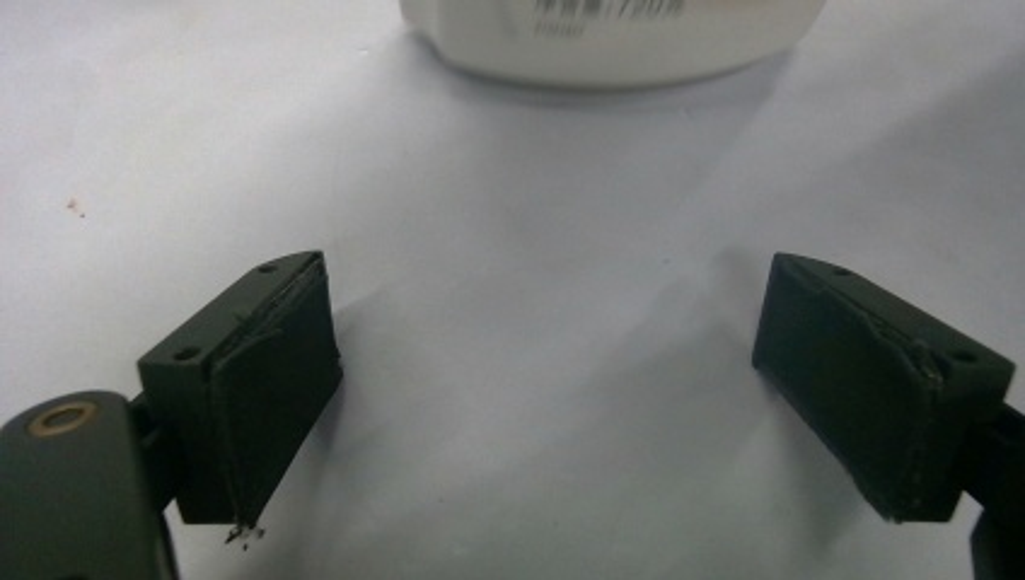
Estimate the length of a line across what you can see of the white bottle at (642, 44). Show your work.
Real span ~ 9.2 cm
Edges: (436, 44), (791, 44)
Span in pixels = 791 - 436 = 355 px
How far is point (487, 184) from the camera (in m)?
0.12
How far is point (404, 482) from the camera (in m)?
0.09
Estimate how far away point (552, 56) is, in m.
0.13
